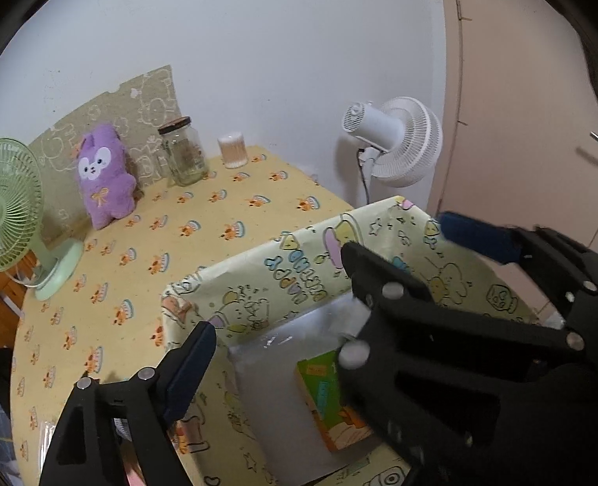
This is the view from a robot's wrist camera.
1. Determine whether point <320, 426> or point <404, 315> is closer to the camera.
Point <404, 315>.
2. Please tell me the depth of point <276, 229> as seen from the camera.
32.2 cm.
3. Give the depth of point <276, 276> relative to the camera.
16.3 cm.
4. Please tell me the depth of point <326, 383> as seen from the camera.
14.0 cm.
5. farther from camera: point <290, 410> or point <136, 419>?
Point <290, 410>.
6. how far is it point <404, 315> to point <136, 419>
8.7 cm.
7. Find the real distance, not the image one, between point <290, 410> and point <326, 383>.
4.2 cm.
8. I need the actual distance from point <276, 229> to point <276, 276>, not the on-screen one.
16.6 cm.
